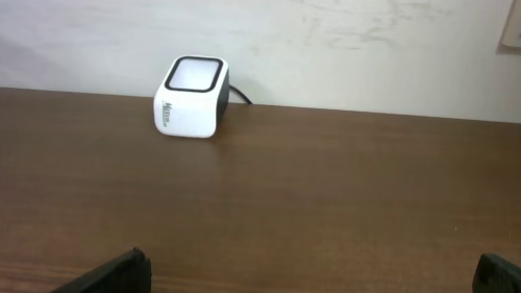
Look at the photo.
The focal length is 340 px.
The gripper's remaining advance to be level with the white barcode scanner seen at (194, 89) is 41.0 cm.
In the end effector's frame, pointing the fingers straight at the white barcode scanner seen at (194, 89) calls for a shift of 17.3 cm to the left and 6.0 cm down.
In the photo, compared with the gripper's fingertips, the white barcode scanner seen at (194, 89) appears higher.
